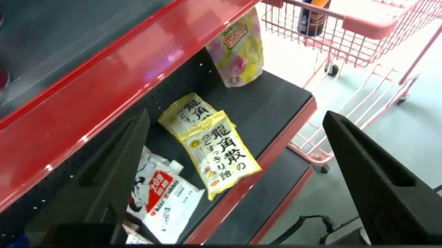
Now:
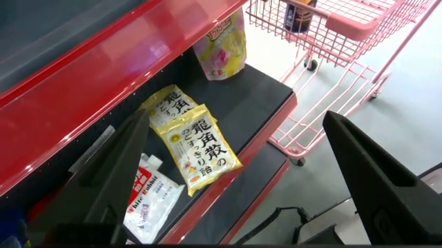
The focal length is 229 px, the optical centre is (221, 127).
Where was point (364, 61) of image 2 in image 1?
[389, 64]
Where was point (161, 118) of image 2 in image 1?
[182, 125]
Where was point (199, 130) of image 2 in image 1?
[219, 135]
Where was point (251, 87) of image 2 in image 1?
[269, 93]
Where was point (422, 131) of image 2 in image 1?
out of view
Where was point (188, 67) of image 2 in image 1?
[208, 76]
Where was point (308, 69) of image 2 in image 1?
[329, 74]
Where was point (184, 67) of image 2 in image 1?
[203, 76]
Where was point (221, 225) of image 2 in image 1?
[243, 233]
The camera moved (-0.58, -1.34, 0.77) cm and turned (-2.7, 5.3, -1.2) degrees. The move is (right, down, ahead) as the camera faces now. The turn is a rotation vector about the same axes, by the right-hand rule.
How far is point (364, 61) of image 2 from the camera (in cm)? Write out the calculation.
Same point in image 1: (389, 64)
Lens distortion: small
Corrected for the turn = (389, 64) rotated by (2.7, -5.3, 1.2) degrees = (362, 60)
Disparity in x = 362 − 364 = -2 px, too small to triangulate
Estimated depth ≈ 131.0 cm
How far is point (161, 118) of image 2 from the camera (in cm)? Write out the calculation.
Same point in image 1: (182, 125)
Lens distortion: small
Corrected for the turn = (182, 125) rotated by (2.7, -5.3, 1.2) degrees = (160, 113)
Disparity in y = 113 − 118 = -5 px, too small to triangulate
Estimated depth ≈ 58.2 cm
